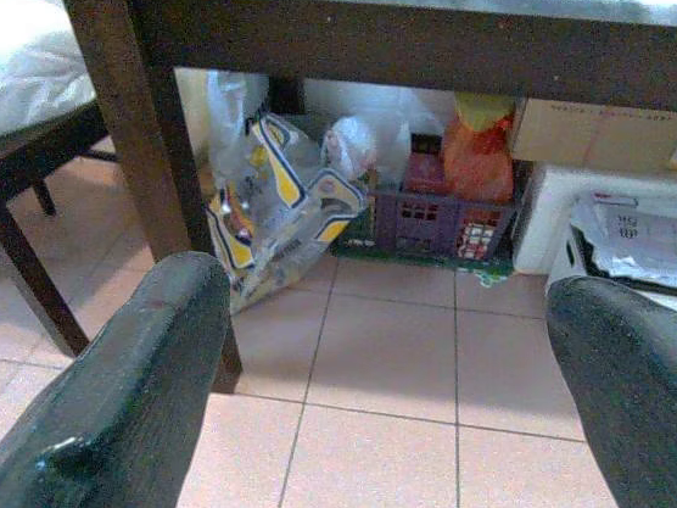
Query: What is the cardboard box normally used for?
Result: It is normally used for packing, storing or shipping things.
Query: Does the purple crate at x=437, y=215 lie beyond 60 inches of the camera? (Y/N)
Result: N
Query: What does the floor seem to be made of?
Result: The floor seems to be made of ceramic tiles.
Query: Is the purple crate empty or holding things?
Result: Holding things
